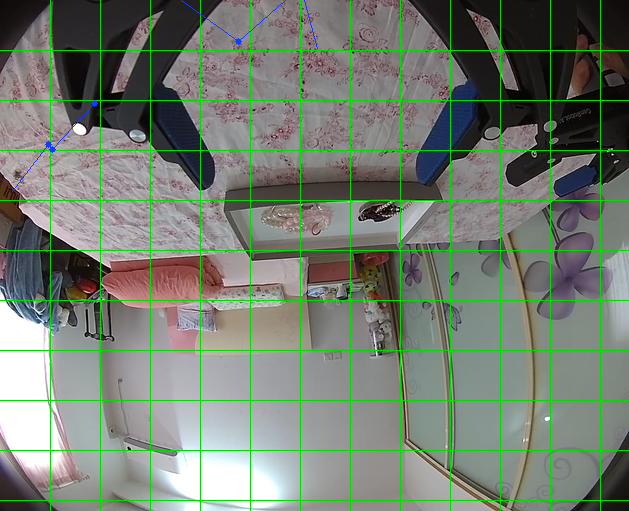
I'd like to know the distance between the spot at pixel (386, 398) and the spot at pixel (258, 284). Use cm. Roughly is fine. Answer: The direct distance between the spot at pixel (386, 398) and the spot at pixel (258, 284) works out to 171cm.
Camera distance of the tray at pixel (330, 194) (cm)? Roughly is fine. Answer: Measured from the camera, the tray at pixel (330, 194) is 32cm away.
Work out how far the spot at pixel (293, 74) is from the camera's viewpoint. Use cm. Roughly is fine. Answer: The spot at pixel (293, 74) lies at roughly 17cm from the camera.
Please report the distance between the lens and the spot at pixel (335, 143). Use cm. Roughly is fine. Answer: Relative to the camera, the spot at pixel (335, 143) sits at a depth of 26cm.
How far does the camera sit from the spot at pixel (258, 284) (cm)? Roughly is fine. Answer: Looking through the camera, the spot at pixel (258, 284) is about 188cm away.
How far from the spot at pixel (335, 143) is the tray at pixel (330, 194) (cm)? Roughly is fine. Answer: Taking depth into account, the tray at pixel (330, 194) and the spot at pixel (335, 143) are 8cm apart.
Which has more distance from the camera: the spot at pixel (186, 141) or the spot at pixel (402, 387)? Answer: Depth comparison of the spot at pixel (402, 387) and the spot at pixel (186, 141): the farther is the spot at pixel (402, 387).
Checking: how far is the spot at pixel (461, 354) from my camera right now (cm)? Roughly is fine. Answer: In this image, the depth of the spot at pixel (461, 354) is roughly 129cm.
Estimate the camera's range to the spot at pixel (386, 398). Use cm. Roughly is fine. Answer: The depth of the spot at pixel (386, 398) is 209cm.
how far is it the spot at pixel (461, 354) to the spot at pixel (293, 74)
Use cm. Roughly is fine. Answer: The actual distance between the spot at pixel (461, 354) and the spot at pixel (293, 74) is close to 170cm.
